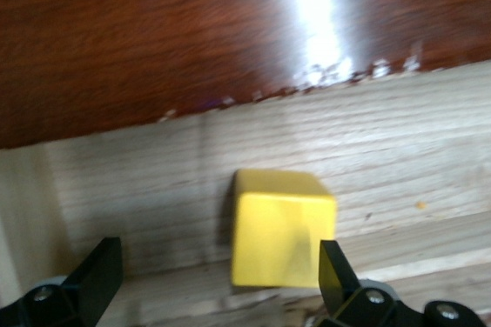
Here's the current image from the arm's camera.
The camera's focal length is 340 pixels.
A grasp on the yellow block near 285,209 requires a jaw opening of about 4.9 centimeters.
